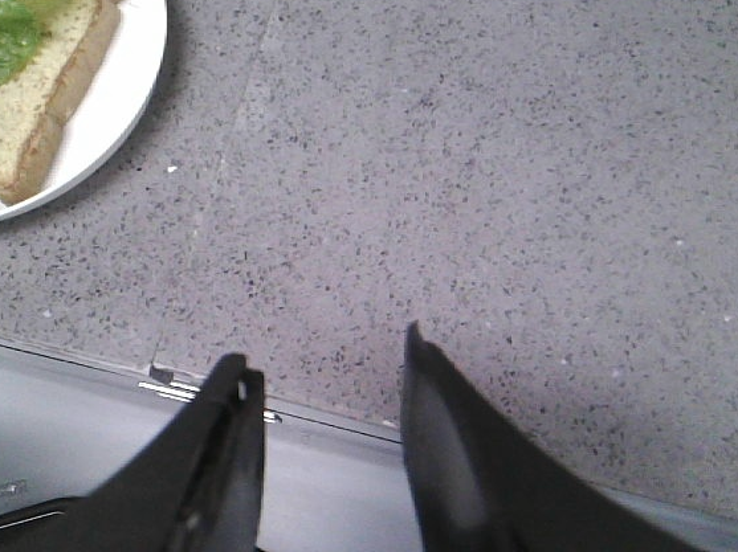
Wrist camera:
[request] Cutting the print down the middle and keeping only the right piece, would you still have most of the plate at (105,118)?
A: yes
B: no
[reply] B
[request] If the bread at (11,125) gets towed away from the middle of the image, which side goes first, left or right?
A: left
B: right
[reply] A
